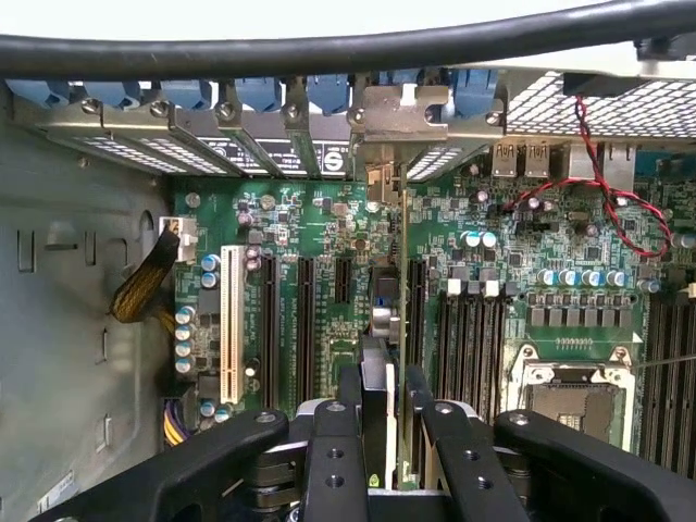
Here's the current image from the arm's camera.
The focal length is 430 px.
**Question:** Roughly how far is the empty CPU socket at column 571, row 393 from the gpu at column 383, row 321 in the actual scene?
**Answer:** 15.9 centimetres.

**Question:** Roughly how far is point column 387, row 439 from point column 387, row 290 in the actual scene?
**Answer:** 5.1 centimetres.

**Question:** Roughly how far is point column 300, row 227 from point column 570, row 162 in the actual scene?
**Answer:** 14.5 centimetres.

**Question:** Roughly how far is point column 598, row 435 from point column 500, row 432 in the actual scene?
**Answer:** 19.5 centimetres.

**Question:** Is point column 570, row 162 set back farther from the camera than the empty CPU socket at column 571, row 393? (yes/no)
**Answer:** No.

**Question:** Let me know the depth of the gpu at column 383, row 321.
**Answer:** 15.6 centimetres.

